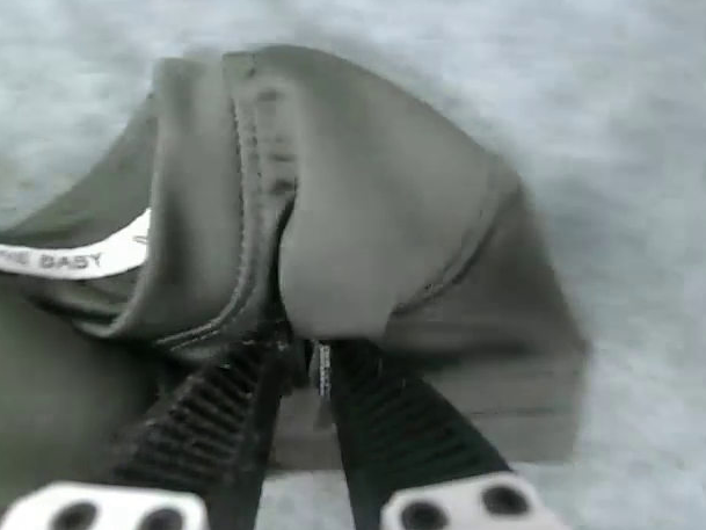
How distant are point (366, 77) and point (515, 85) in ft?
0.102

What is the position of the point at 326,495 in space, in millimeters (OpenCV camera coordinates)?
(-8, 69, 160)

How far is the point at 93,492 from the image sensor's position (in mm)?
74

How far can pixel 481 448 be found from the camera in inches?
3.47

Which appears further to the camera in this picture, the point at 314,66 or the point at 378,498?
the point at 314,66

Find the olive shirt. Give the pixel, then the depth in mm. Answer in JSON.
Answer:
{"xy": [362, 219], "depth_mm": 116}

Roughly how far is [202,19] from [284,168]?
3.7 cm

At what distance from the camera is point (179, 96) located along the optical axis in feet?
0.361

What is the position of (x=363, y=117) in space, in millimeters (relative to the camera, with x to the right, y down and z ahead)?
(2, -31, 111)

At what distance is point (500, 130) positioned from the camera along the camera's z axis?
0.115m

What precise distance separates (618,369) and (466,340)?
0.041 meters

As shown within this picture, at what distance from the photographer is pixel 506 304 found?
13.0 centimetres

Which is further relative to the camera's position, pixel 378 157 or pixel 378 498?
pixel 378 157

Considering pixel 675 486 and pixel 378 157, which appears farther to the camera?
pixel 675 486

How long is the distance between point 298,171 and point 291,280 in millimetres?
25

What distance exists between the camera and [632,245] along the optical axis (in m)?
0.124

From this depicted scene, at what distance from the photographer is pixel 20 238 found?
0.125 metres

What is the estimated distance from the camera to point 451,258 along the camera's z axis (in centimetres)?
12.4
